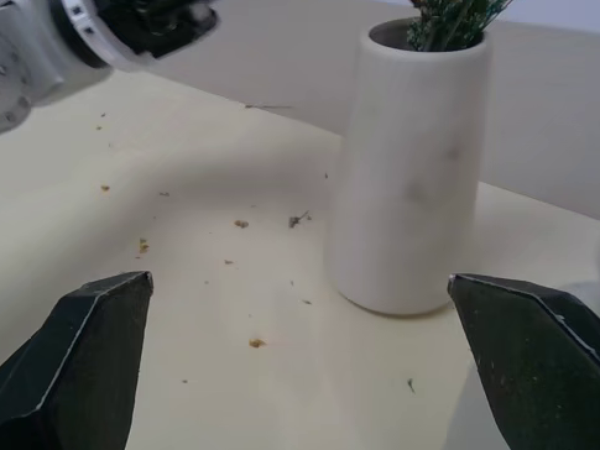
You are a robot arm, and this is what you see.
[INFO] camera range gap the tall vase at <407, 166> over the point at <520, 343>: 14 centimeters
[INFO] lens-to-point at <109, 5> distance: 23 centimeters
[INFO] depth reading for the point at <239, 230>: 34 centimeters
